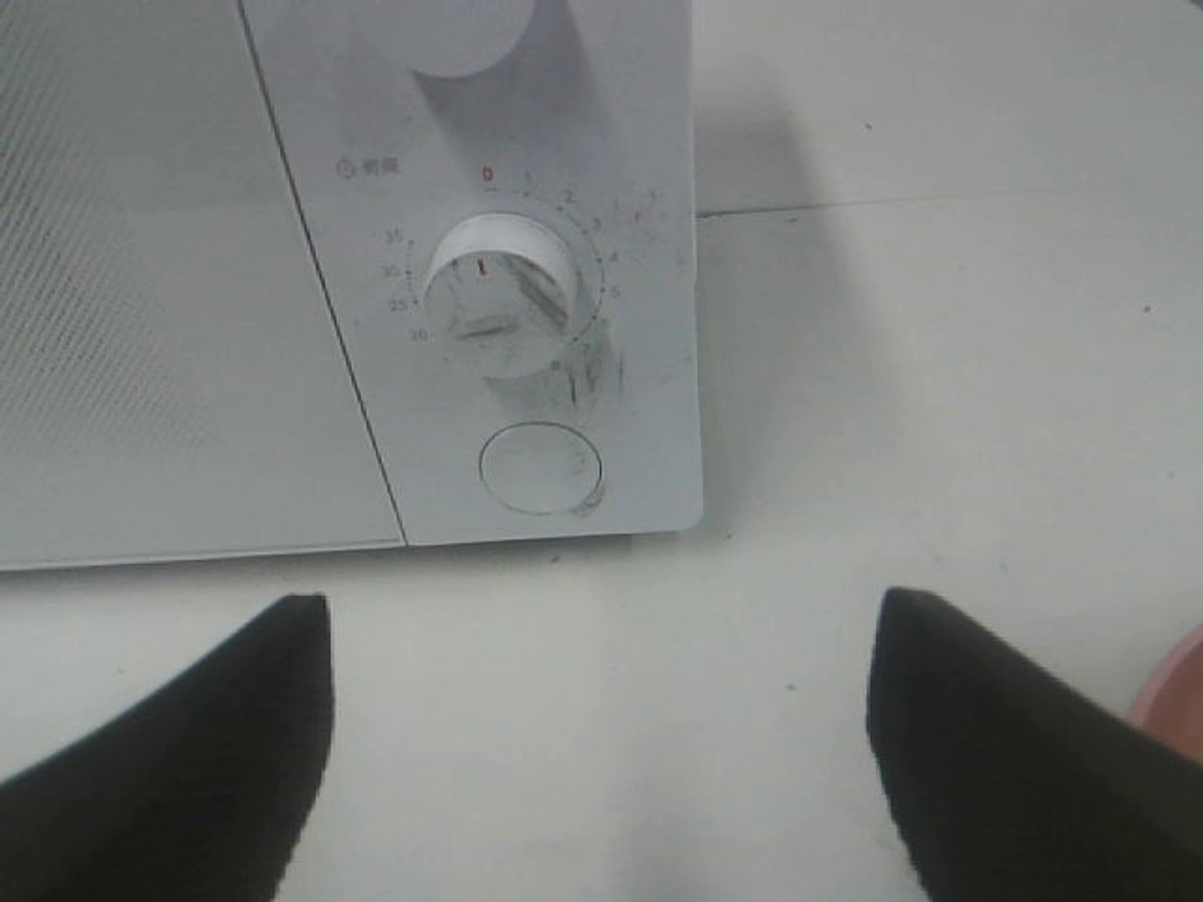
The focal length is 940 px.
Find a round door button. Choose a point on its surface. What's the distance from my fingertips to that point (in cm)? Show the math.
Where the fingertips would meet: pixel (602, 658), depth ≈ 12.0 cm
Round door button: pixel (534, 468), depth ≈ 27.2 cm
Ahead = object depth - fingertip depth = 27.2 - 12.0 = 15.2 cm
Right of the fingertips ≈ -1.9 cm
Down from the fingertips ≈ -1.5 cm
Distance = sqrt(ahead^2 + right^2 + down^2) = sqrt(15.2^2 + (-1.9)^2 + (-1.5)^2) = 15.4 cm
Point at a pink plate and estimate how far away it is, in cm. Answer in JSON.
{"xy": [1173, 686], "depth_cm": 22.0}
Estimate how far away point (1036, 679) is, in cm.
9.5
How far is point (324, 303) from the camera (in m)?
0.242
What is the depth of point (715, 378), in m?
0.382
